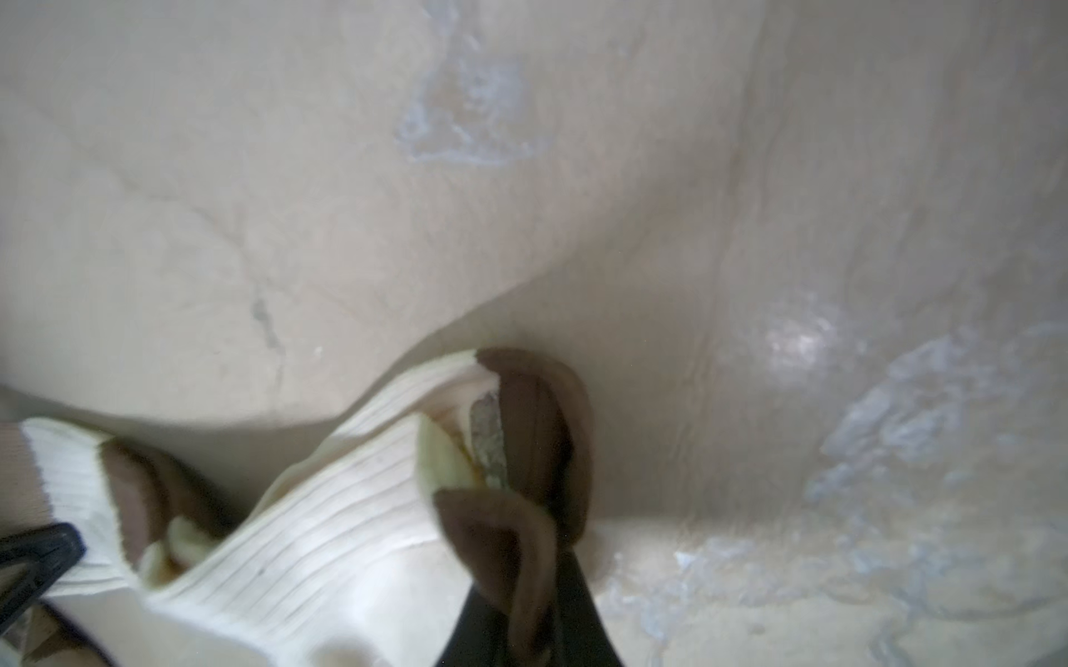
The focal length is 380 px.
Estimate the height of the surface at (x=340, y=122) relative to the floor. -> Its height is 0.0 centimetres.
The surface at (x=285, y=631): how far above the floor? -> Its height is 1.6 centimetres.
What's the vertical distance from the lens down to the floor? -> It's 8.1 centimetres up.
